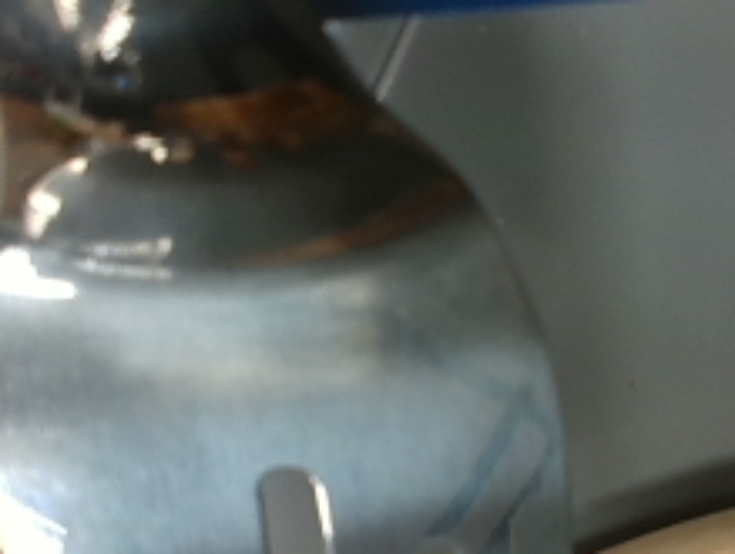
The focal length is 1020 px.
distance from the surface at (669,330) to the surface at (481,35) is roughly 48 mm
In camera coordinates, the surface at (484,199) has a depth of 129 mm.
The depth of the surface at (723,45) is 125 mm.
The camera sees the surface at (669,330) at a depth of 137 mm.
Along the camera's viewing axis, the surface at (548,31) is 123 mm out.
